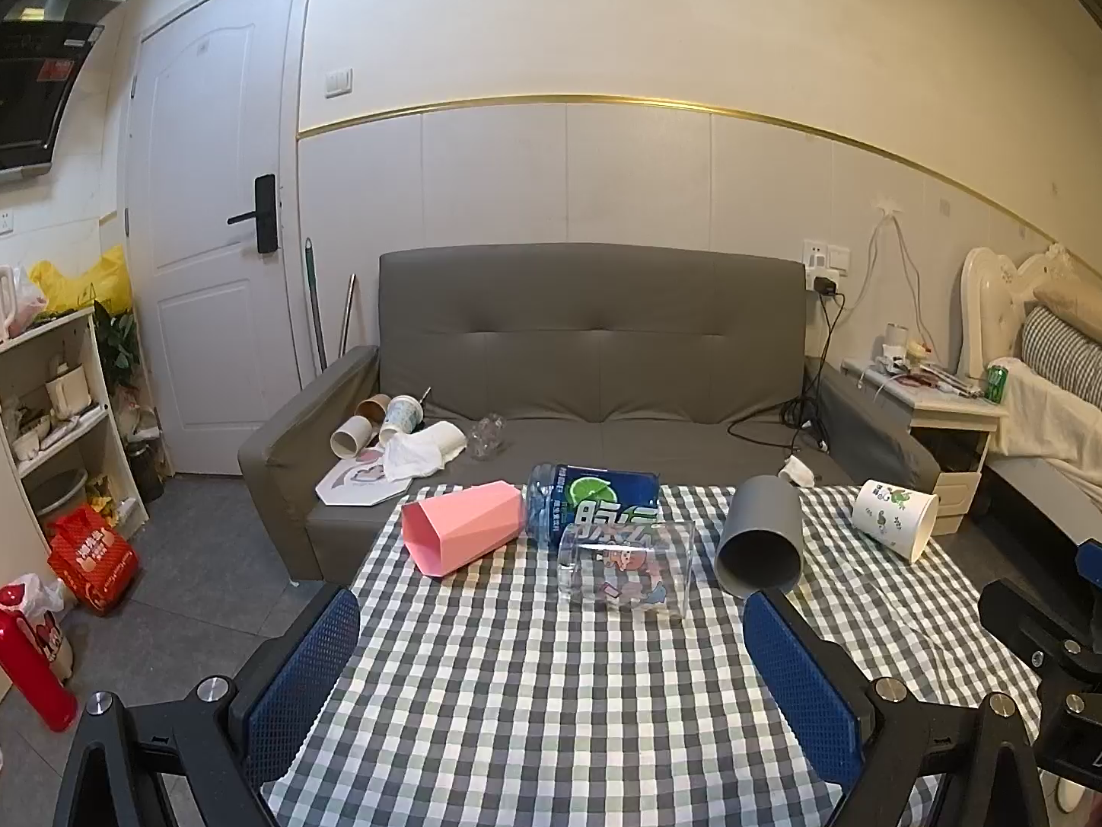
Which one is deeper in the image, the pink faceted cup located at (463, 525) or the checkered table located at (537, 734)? pink faceted cup
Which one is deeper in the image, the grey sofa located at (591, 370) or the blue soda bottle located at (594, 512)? grey sofa
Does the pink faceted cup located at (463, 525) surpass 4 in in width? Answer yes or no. No
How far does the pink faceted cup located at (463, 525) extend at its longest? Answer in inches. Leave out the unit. 4.1
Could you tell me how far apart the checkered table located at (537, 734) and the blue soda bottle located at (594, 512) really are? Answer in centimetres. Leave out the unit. 18.3
